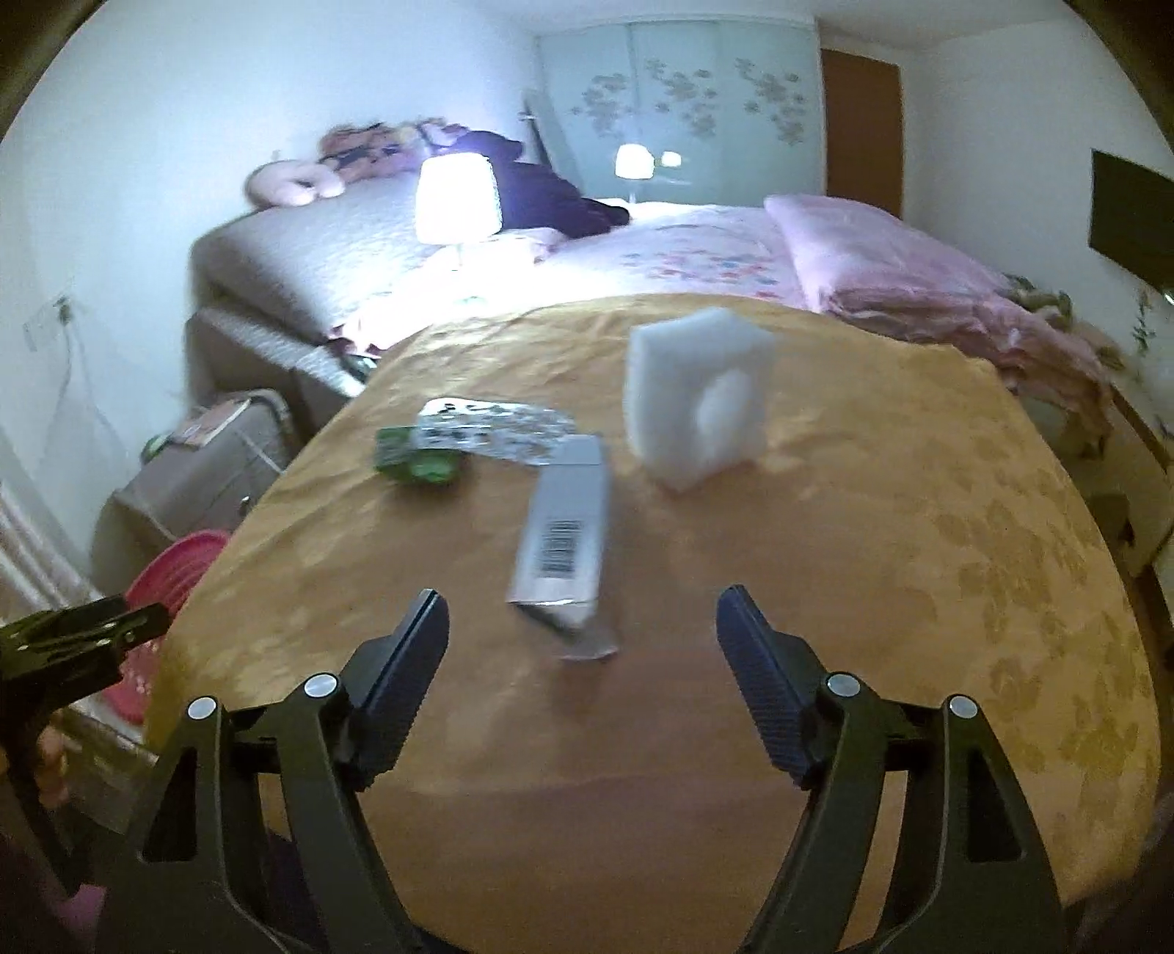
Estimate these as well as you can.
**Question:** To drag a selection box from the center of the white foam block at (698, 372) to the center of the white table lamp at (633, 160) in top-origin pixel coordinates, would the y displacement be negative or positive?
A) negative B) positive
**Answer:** A) negative

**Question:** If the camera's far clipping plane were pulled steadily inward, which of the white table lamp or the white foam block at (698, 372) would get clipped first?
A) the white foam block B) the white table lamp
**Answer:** B) the white table lamp

